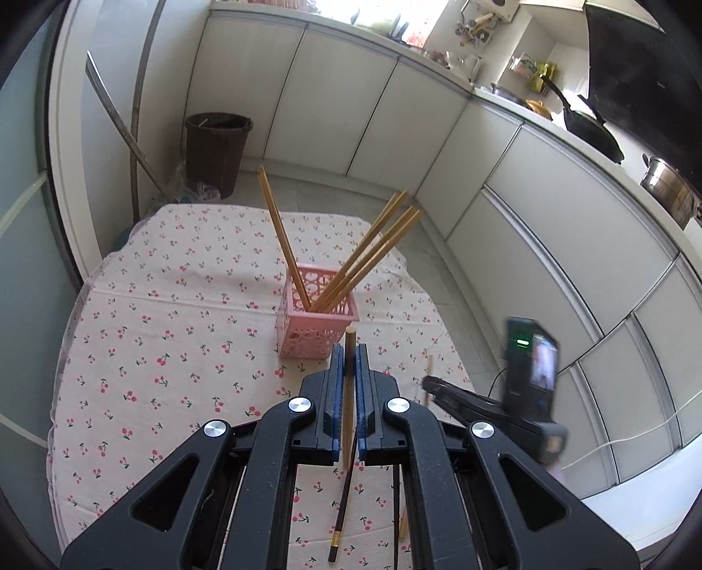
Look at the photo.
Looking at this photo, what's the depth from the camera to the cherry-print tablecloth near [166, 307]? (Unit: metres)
0.306 metres.
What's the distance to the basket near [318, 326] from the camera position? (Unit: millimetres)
286 millimetres.
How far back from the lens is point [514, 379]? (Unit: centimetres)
17.3 centimetres.
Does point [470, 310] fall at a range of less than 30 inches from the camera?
No.
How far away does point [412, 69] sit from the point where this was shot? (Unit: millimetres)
845 millimetres.
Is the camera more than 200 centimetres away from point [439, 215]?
No.
